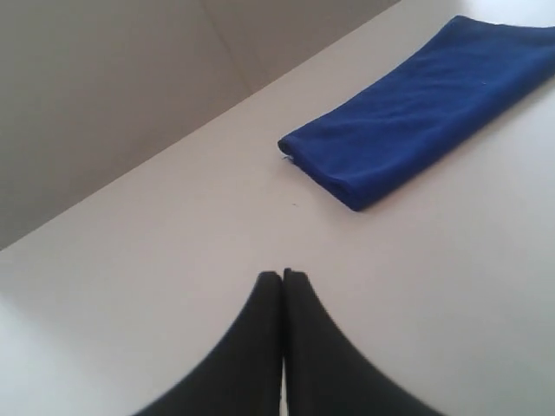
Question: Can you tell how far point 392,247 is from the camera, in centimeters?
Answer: 33.4 cm or so.

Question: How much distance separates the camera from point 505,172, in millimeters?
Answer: That's 348 mm.

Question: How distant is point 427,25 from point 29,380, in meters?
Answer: I get 0.673 m.

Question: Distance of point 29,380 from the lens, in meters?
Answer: About 0.391 m.

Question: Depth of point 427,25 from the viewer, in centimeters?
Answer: Around 65.4 cm.

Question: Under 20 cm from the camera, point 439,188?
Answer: nope

